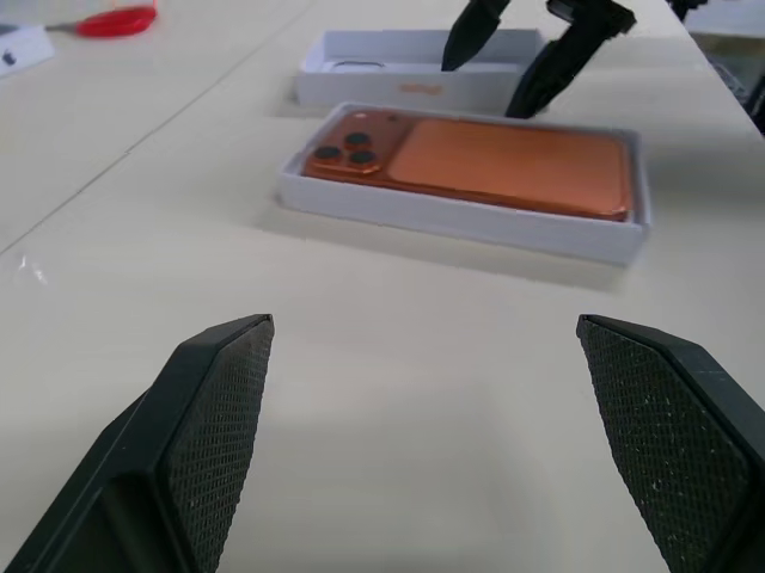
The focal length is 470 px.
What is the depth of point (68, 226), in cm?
24.7
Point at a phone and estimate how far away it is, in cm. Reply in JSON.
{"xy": [548, 170], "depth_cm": 22.7}
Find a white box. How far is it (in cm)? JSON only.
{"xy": [610, 241], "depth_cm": 20.1}
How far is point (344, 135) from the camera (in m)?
0.259
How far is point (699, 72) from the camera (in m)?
0.349
